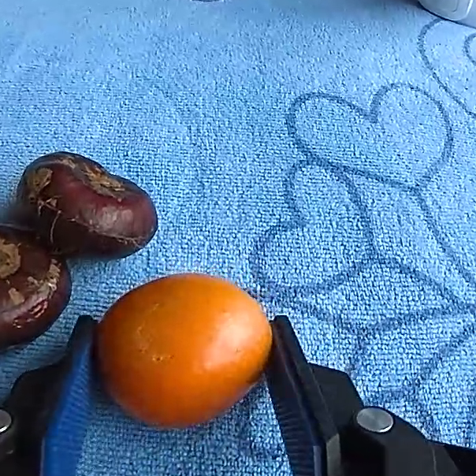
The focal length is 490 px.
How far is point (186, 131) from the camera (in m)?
0.184
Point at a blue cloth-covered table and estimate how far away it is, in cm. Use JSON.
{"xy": [343, 24], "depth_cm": 23.9}
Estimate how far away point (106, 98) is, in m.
0.195
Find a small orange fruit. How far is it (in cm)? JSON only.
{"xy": [185, 348], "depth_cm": 10.1}
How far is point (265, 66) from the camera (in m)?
0.208
